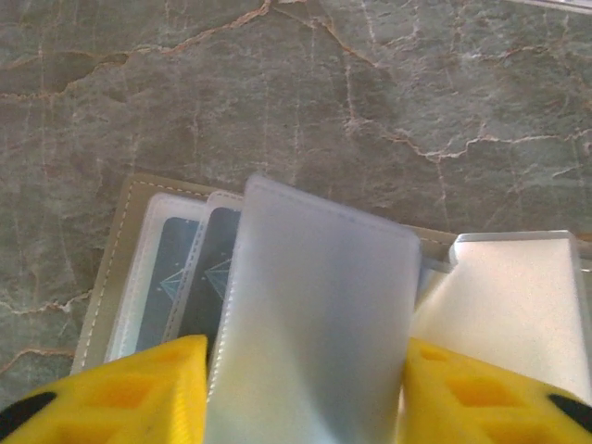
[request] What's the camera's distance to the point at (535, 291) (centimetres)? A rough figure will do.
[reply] approximately 9cm
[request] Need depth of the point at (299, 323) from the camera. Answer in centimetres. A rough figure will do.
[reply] approximately 9cm
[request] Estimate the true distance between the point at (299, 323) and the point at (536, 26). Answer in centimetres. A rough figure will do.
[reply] approximately 11cm
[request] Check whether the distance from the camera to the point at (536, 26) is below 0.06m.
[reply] no
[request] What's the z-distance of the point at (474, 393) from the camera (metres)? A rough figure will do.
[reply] approximately 0.07m
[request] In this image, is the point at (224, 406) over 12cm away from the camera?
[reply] no
